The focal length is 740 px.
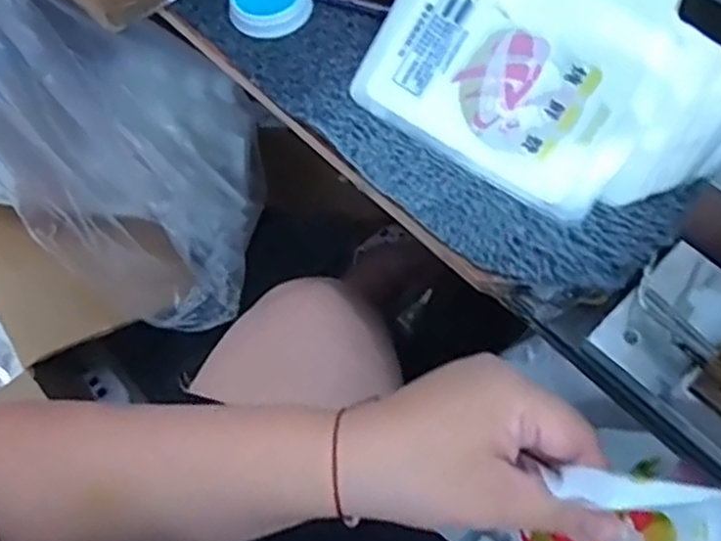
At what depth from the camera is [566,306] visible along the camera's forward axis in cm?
45.9

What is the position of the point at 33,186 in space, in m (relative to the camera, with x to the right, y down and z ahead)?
(-0.316, -0.082, 0.720)

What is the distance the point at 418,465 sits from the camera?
33.5cm

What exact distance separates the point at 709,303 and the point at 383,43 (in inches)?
10.76

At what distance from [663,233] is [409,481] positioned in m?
0.235

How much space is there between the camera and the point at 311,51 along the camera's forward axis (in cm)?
55.1

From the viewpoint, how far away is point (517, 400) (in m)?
0.330

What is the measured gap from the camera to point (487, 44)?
0.491 metres

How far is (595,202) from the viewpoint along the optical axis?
46.9cm

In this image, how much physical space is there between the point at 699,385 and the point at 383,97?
27.1 cm

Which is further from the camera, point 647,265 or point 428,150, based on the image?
point 428,150

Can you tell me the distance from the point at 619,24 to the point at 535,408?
0.280m

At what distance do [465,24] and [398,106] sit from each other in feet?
0.230

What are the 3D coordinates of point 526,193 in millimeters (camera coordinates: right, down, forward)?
(110, -51, 483)

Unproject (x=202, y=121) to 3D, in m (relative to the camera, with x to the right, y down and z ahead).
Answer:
(-0.179, -0.171, 0.844)

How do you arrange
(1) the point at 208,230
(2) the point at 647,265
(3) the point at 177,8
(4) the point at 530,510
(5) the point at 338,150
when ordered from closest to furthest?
(4) the point at 530,510 → (2) the point at 647,265 → (5) the point at 338,150 → (3) the point at 177,8 → (1) the point at 208,230

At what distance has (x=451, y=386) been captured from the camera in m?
0.348

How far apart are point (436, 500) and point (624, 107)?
282mm

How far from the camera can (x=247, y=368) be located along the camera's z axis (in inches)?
23.25

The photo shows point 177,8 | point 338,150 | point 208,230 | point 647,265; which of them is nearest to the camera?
point 647,265

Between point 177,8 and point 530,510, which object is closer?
point 530,510

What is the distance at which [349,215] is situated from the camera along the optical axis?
3.553ft
